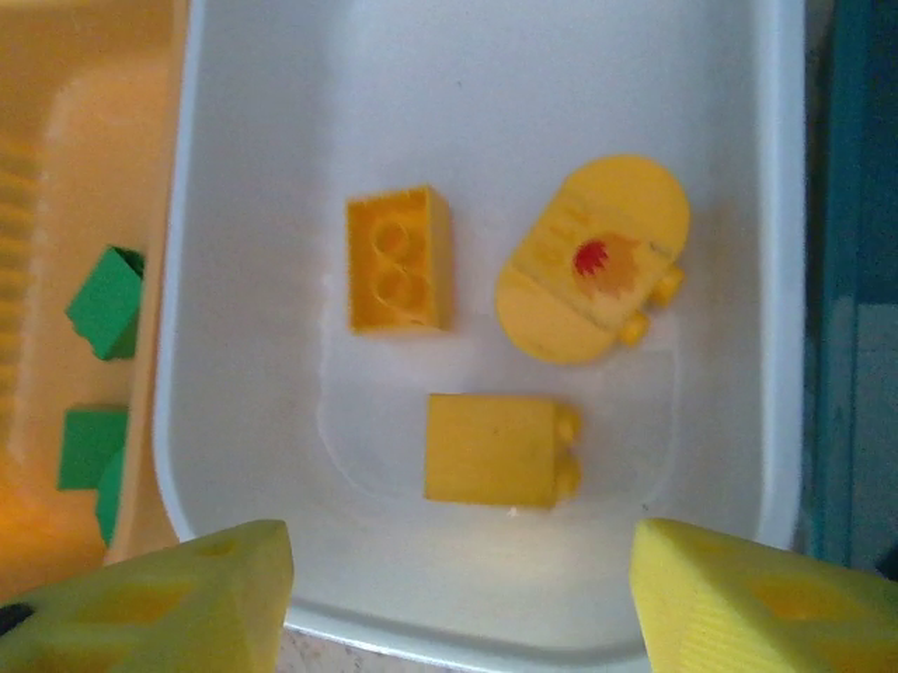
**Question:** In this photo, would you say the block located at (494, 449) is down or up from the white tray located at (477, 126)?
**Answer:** down

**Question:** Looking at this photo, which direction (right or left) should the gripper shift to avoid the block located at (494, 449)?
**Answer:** left

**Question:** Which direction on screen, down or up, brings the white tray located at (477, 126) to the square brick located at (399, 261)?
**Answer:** down

